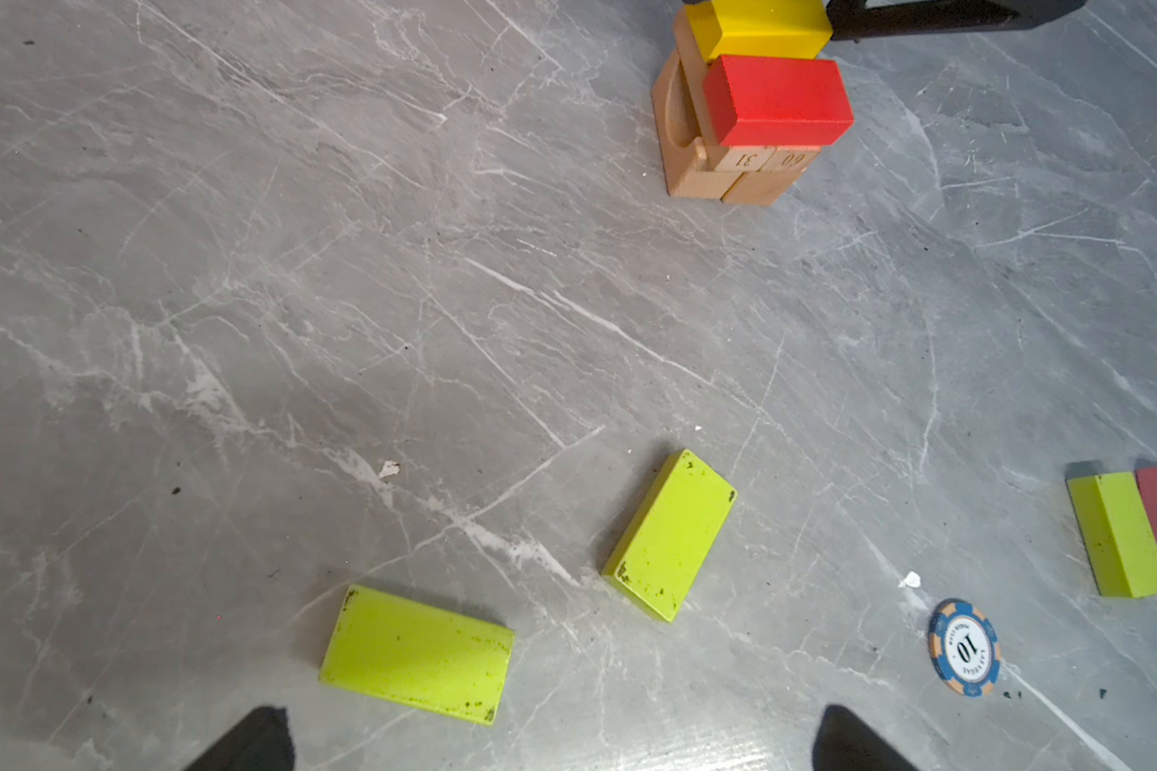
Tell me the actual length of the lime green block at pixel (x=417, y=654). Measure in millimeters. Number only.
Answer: 60
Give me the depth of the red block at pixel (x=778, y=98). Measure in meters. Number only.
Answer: 0.225
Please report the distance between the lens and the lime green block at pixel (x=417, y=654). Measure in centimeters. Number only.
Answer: 18.6
